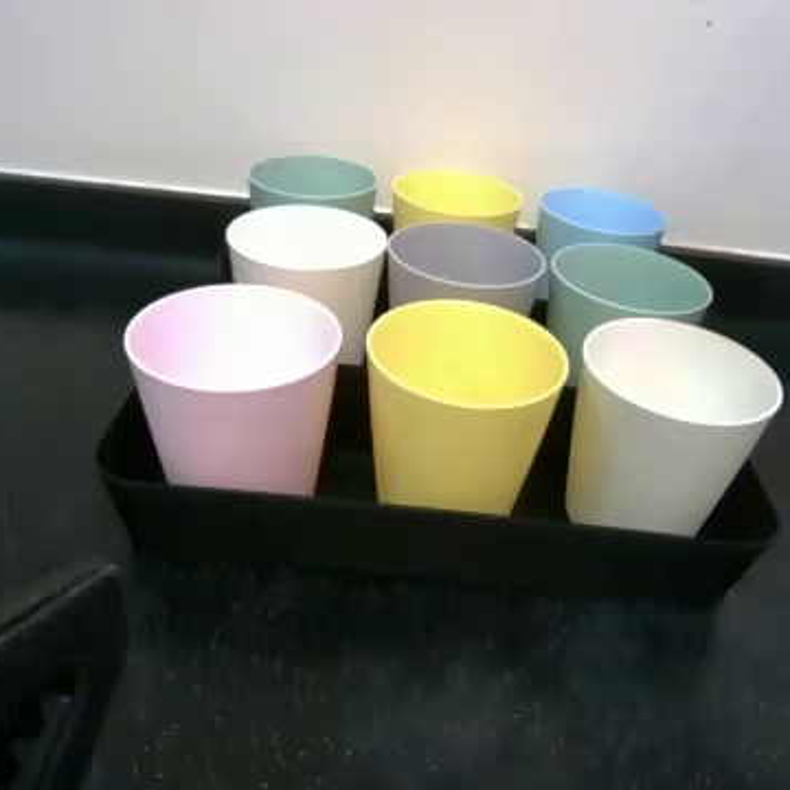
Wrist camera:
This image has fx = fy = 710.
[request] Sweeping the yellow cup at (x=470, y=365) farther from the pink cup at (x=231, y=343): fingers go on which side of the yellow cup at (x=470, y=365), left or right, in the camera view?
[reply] left
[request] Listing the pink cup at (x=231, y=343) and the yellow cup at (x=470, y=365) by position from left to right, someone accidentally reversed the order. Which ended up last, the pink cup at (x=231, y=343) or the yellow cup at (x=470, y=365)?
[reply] the pink cup
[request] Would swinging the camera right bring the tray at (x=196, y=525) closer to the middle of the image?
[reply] no
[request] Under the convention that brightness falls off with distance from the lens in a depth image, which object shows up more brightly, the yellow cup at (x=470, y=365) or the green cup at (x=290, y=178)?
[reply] the yellow cup
